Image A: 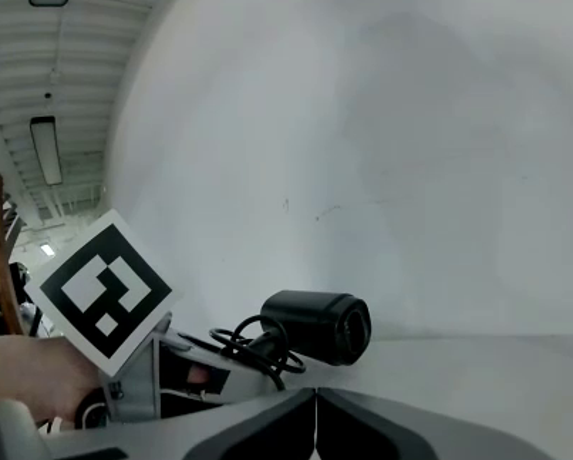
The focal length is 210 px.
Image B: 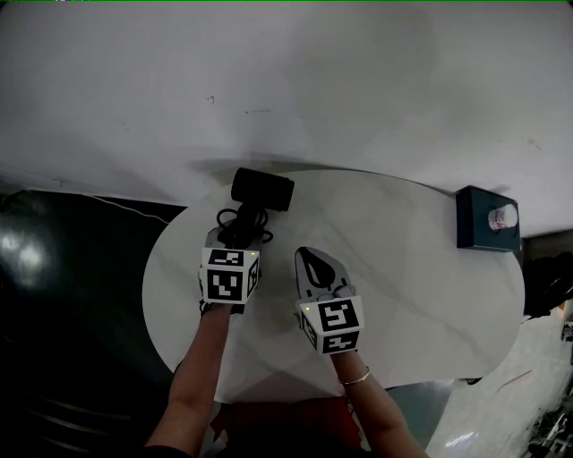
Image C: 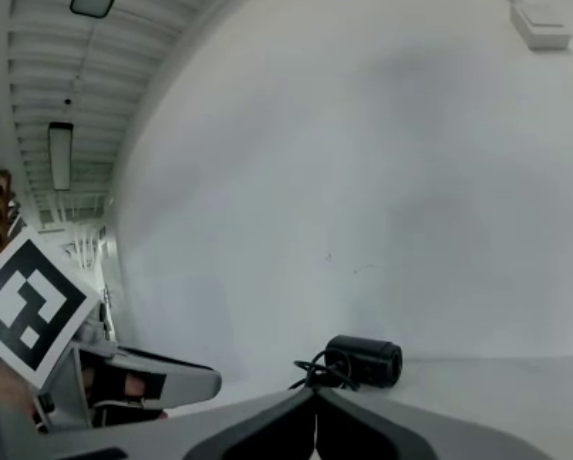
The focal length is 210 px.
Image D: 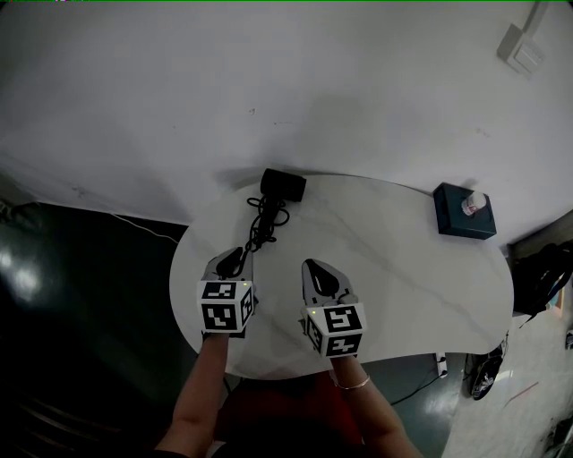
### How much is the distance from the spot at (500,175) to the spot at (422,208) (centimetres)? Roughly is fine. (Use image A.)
9

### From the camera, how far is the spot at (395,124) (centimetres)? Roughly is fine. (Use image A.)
23

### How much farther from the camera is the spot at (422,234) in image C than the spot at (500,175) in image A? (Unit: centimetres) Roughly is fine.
16

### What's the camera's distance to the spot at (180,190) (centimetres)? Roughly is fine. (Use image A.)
63

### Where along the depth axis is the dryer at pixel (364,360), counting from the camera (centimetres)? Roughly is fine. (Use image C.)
25

